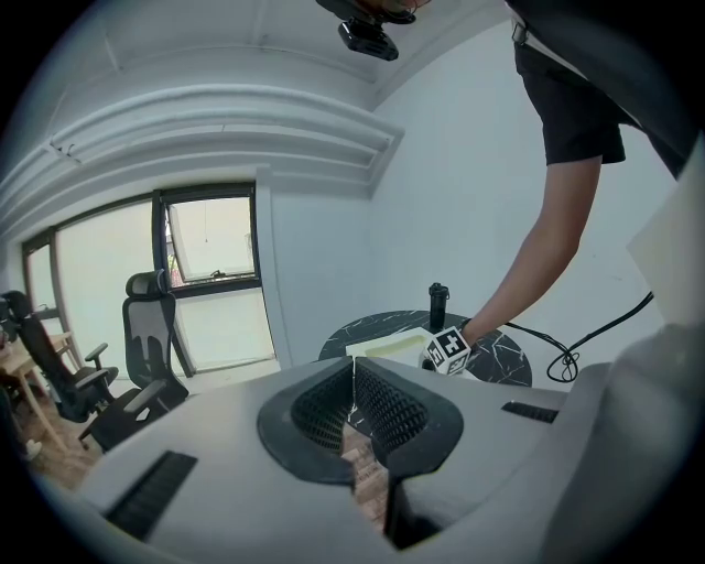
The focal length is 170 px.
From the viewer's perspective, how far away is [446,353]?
30.4cm

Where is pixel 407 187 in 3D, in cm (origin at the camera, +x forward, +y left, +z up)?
(112.6, -40.2, 70.6)

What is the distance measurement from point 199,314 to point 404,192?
2.041m

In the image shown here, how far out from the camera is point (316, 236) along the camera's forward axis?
4.363ft

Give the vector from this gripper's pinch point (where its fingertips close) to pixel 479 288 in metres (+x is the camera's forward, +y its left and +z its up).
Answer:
(0.692, -0.698, 0.015)

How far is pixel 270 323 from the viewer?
1.223m

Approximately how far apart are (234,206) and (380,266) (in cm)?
146.3

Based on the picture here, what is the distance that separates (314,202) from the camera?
127.6cm

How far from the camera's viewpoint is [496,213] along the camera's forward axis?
65.9 cm

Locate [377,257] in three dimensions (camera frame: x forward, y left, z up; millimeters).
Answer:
(1566, -225, 230)

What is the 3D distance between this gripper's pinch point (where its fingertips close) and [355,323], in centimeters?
80.3

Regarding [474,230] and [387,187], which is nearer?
[474,230]

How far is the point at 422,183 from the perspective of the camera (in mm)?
1007

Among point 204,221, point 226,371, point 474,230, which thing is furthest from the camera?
point 226,371

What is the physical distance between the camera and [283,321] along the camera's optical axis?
1.282 m

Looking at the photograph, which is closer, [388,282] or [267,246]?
[267,246]

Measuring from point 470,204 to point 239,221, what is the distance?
1.799 meters

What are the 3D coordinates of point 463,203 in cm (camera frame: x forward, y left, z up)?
(80.2, -62.8, 44.9)

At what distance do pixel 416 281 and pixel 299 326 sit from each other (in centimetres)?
103.3

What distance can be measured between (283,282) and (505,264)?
4.728 feet

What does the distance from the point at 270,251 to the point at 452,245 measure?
1.251 meters

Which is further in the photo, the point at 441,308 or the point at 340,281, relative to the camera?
the point at 340,281

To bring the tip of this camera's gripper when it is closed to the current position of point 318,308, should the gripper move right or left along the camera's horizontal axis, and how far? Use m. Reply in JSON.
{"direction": "left", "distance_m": 0.314}

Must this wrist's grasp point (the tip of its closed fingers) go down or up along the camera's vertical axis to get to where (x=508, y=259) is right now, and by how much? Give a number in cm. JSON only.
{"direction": "up", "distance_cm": 16.2}

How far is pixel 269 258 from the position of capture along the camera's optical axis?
3.825 ft

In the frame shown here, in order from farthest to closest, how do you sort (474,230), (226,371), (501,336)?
(226,371) → (474,230) → (501,336)

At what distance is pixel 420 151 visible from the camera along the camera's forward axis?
0.951m
